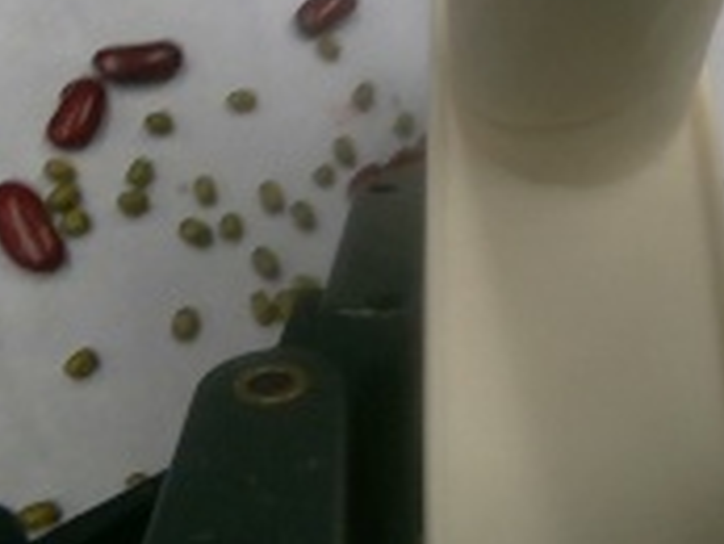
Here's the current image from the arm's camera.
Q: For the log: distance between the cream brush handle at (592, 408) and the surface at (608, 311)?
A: 0.4 in
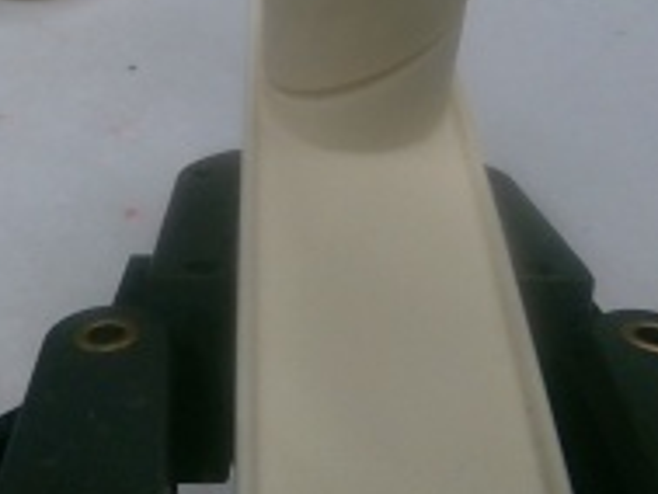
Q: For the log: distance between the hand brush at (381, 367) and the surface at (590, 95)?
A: 7.1 in
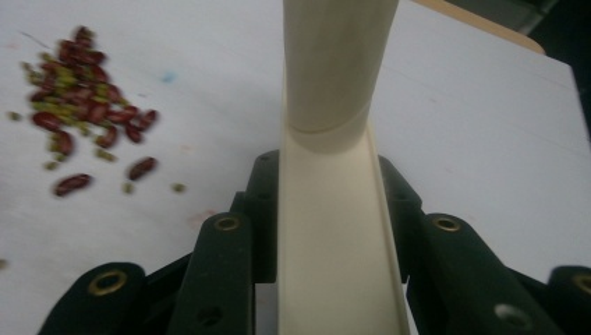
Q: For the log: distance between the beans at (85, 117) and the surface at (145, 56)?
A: 2.6 in
